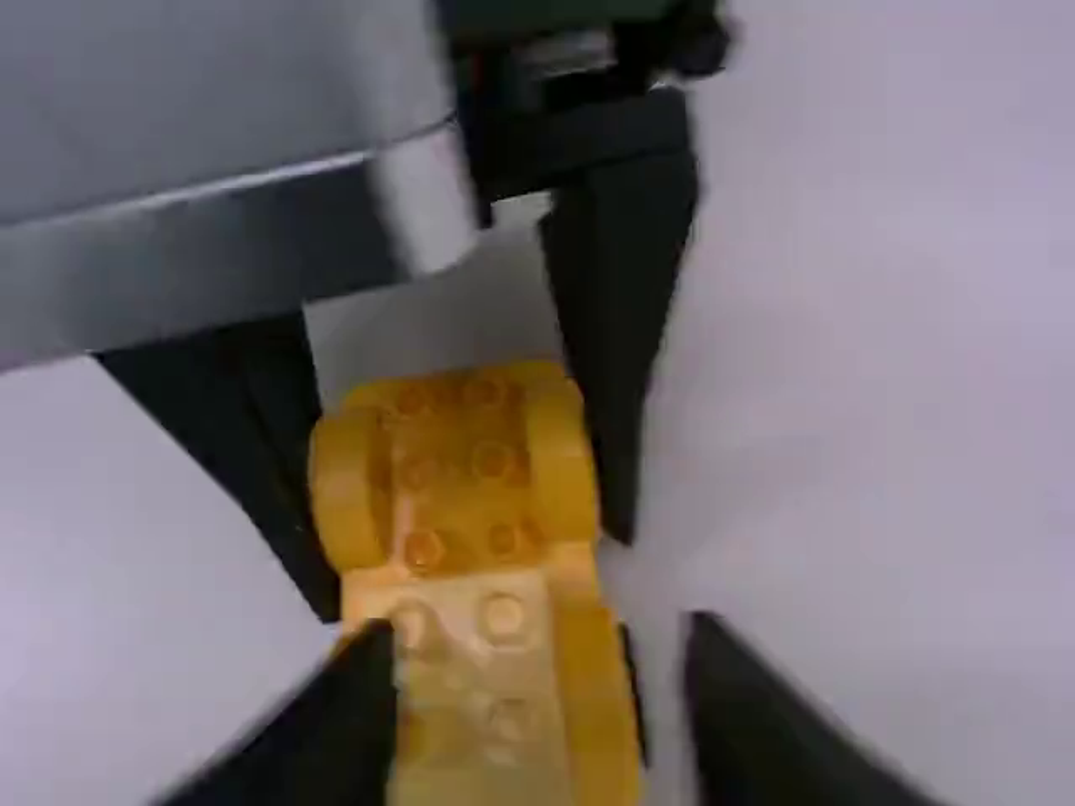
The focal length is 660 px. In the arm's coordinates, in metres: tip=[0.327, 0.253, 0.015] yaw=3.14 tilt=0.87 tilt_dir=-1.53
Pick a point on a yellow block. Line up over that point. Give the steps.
Yellow block: at (454, 487)
Spot straight below the gripper: (550, 660)
Gap right in the image ~ -0.020 m
Gap up in the image ~ 0.034 m
Image right, in the arm's axes = (cos(yaw), sin(yaw)) = (cos(3.14), sin(3.14)) = (-1.000, 0.002)
Image up, in the arm's axes = (-sin(yaw), cos(yaw)) = (-0.002, -1.000)
Move = gap right * image right + gap up * image up = -0.020 * (-1.000, 0.002) + 0.034 * (-0.002, -1.000) = (0.020, -0.034) m
Goal = tip + move = (0.327, 0.253) + (0.020, -0.034) = (0.347, 0.219) m
Distance to move = sqrt(0.020**2 + (-0.034)**2) = 0.039 m
Lined up before the move (within 0.02 m)? 0.039 >= 0.02, so no
